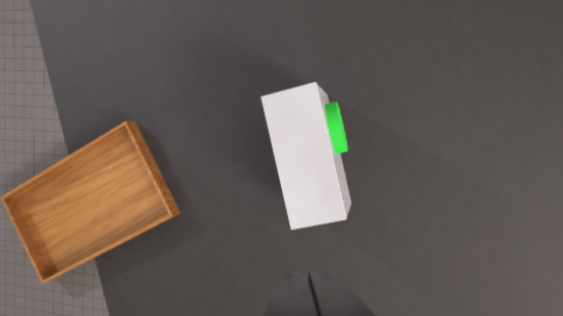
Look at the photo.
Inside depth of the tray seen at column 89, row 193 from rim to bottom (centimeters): 1.0 centimeters
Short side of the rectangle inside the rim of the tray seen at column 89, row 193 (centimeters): 7.0 centimeters
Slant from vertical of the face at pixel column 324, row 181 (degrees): 90 degrees
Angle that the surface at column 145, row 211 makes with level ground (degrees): 0 degrees
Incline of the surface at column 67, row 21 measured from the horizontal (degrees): 0 degrees
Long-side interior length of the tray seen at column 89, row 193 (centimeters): 11.9 centimeters
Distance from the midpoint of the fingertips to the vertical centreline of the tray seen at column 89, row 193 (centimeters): 18.7 centimeters
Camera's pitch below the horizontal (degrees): 78 degrees
